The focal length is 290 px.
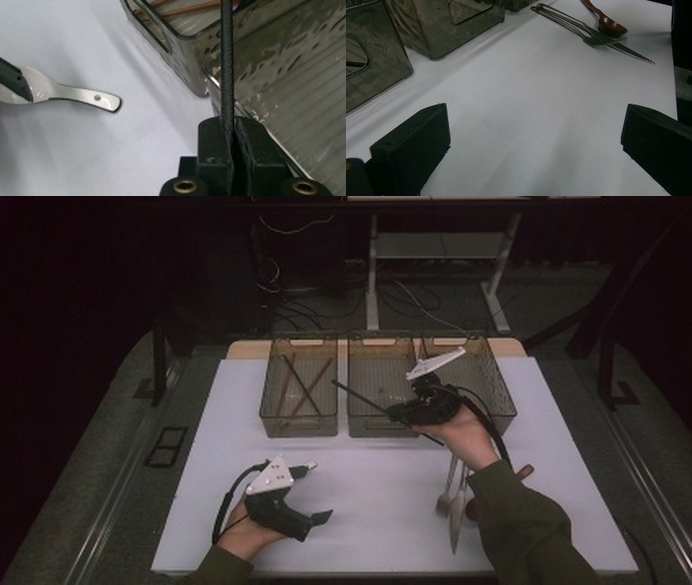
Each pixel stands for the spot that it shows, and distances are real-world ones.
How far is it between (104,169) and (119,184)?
0.02 m

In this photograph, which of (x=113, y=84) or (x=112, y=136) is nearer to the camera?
(x=112, y=136)

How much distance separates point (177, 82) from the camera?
27.9cm

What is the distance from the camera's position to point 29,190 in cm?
25.1

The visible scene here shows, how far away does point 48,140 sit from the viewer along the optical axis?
0.904 feet

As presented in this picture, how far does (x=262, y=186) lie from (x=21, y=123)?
0.920 feet

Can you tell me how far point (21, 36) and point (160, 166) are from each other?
25.1 cm

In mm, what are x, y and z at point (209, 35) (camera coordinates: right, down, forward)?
(26, -43, 201)

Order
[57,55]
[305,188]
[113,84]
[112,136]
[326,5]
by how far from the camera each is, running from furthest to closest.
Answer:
[57,55]
[113,84]
[112,136]
[326,5]
[305,188]

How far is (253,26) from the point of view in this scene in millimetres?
217

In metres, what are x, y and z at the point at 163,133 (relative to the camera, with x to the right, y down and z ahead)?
(-0.008, 0.031, 0.250)

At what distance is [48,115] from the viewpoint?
29.2cm

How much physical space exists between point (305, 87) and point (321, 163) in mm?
69

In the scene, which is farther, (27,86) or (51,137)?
(51,137)

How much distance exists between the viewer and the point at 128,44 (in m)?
0.32

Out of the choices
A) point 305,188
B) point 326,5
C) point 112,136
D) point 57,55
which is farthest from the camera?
point 57,55

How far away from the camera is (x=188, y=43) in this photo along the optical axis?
0.20 m

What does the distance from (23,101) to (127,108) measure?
10.7 cm

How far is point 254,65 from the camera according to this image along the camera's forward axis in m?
0.23

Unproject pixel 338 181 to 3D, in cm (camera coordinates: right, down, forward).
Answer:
(11.9, 6.0, 19.4)

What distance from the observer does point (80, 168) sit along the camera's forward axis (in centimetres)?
25.1

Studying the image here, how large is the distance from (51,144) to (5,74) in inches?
3.03
